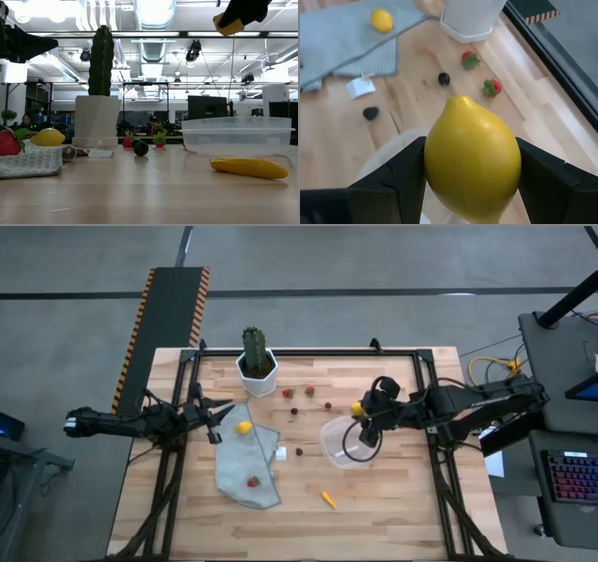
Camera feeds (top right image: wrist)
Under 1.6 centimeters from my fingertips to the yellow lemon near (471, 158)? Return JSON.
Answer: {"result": false}
